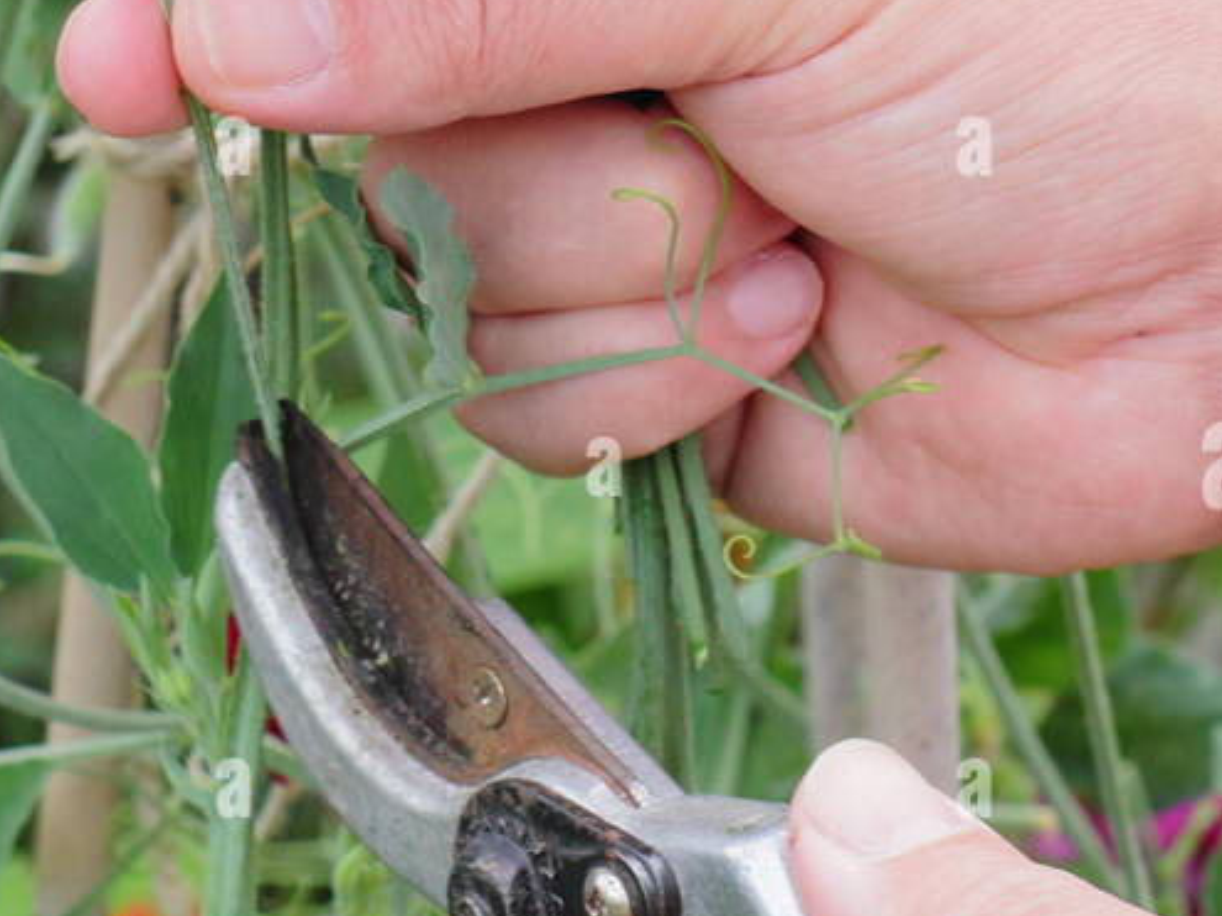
**Question:** Let me know the depth of the pruning shears. A rough figure will do. Use a full sentence.
**Answer:** The photo places the pruning shears at a depth of 51 cm.

**Question:** Tell me how long the metal blade located at column 391, row 657 is, end to end. A rough figure will do. Use a full sentence.
**Answer:** Along its longest axis, the metal blade located at column 391, row 657 measures 6 cm.

**Question:** Which one is less deep in the scene, the metal blade located at column 391, row 657 or the bamboo cane located at column 82, row 788? Use a full sentence.
**Answer:** Comparing the metal blade located at column 391, row 657 with the bamboo cane located at column 82, row 788, the nearer to the camera is the metal blade.

